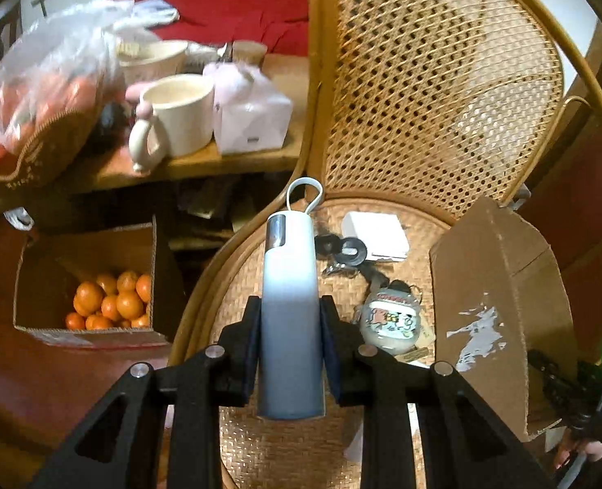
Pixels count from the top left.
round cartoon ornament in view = True.
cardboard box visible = True.
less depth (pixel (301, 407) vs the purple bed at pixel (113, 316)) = Not in frame.
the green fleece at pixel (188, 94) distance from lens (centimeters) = Not in the image.
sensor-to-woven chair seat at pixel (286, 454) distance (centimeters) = 14.7
